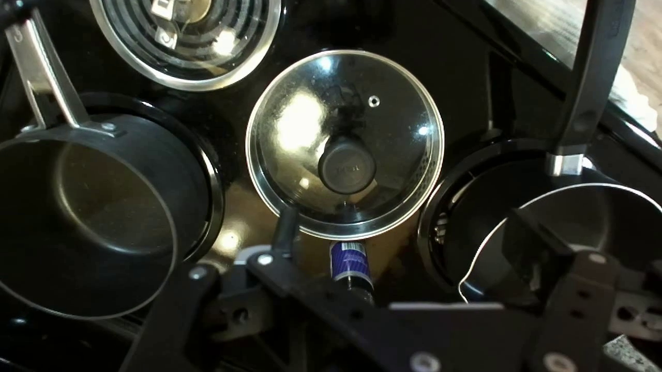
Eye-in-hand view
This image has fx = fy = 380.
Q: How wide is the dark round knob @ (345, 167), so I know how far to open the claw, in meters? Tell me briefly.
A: The dark round knob @ (345, 167) is approximately 0.050 meters in width.
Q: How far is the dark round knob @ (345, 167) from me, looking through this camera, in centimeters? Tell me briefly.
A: The camera is separated from the dark round knob @ (345, 167) by 33.9 centimeters.
